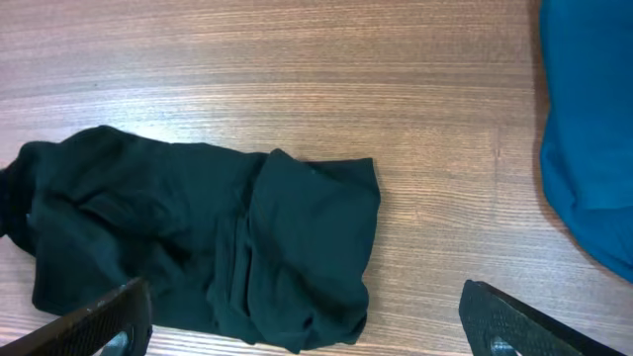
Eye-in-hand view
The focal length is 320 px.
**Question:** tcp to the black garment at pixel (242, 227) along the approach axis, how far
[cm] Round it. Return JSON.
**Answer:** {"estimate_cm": 20}

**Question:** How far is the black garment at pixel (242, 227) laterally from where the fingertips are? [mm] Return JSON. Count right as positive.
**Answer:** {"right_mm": -74}

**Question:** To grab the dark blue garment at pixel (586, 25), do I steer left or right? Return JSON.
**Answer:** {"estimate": "right"}

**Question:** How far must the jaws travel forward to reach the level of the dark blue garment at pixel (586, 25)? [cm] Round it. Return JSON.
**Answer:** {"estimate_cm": 27}

